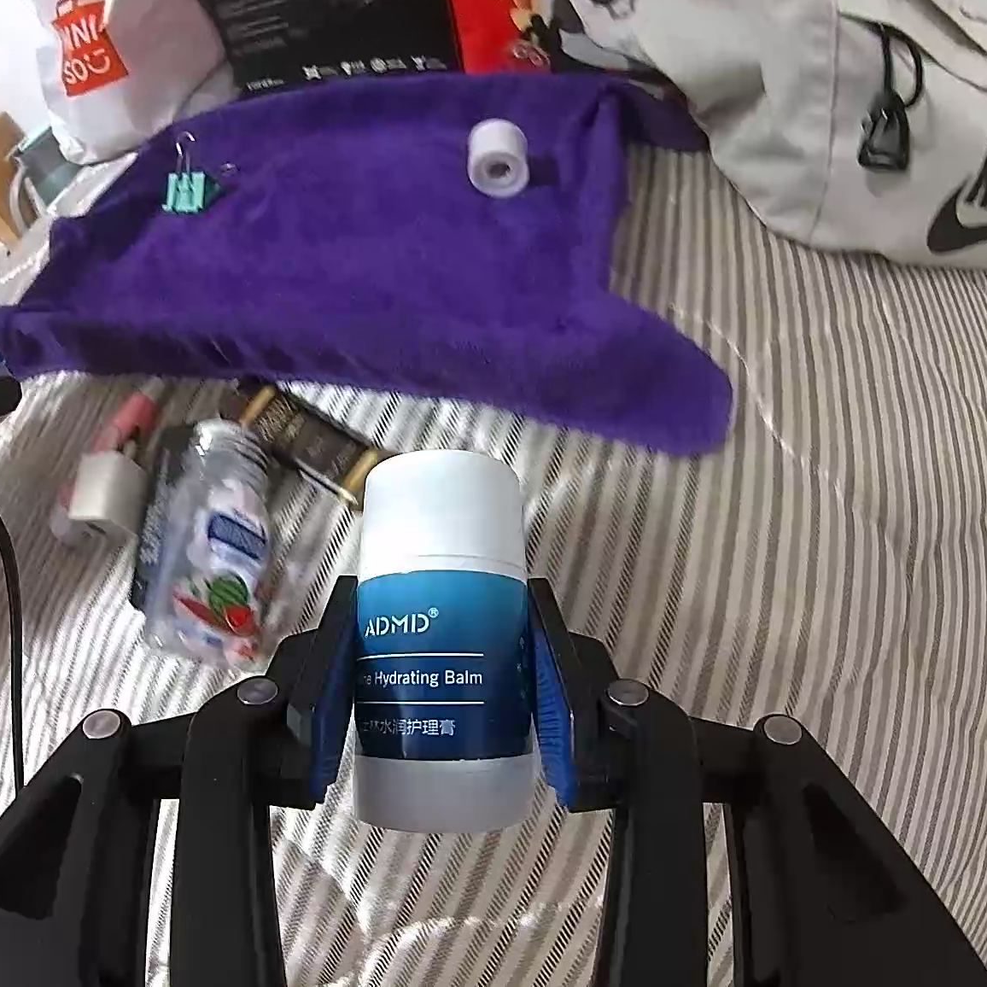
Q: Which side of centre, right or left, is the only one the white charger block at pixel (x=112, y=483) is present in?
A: left
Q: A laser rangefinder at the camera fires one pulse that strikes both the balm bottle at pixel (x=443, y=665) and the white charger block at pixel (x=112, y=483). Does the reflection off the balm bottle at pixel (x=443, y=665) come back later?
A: no
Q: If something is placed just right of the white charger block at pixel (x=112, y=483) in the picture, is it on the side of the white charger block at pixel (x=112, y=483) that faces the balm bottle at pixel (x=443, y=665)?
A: yes
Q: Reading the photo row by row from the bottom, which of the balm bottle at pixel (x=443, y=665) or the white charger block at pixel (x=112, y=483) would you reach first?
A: the balm bottle
